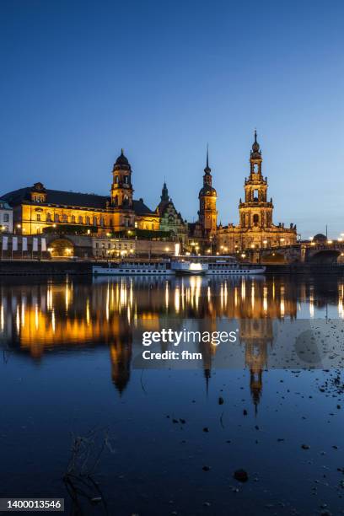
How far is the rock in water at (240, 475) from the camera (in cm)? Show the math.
Edges: (233, 476), (248, 476)
Physical size ≈ 25.3 cm
Size in the image = 248 − 233 = 15 px
Focal length ≈ 470 px
Distance from the camera = focal length × physical size / size in the image = 470 × 25.3 / 15 = 792.7 cm
